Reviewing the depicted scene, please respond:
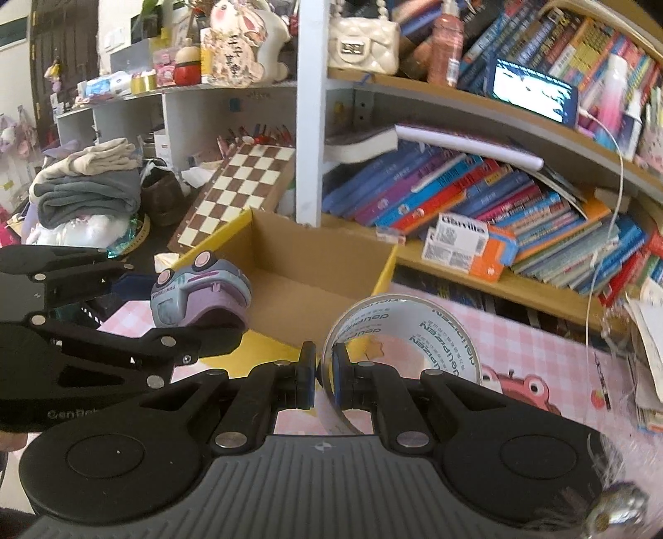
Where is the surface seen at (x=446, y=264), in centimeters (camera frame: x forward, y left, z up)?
(50.3, -21.6, 2.1)

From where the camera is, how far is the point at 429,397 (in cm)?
7.8

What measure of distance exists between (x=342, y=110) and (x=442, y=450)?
25.24 inches

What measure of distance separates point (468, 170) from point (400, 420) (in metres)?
0.499

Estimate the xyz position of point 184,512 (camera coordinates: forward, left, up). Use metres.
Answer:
(0.034, 0.021, -0.037)

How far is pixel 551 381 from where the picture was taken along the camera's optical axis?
0.360 m

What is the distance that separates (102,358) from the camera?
9.9cm

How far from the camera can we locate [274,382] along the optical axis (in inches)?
3.40

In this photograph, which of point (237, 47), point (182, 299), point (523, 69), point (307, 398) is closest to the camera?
point (307, 398)

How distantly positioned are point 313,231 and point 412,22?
369 millimetres

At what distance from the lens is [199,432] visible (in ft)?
0.201

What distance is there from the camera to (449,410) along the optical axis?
2.52 inches

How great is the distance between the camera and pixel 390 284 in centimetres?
52.0

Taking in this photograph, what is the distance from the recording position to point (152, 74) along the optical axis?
1.849 ft

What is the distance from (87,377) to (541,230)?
613mm

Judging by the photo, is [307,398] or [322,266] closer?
[307,398]

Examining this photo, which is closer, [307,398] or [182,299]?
[307,398]

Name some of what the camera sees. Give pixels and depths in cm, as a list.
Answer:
- quilted handbag (365,42): 34.2 cm
- cartoon-print pink tablecloth (538,353): 40.5 cm
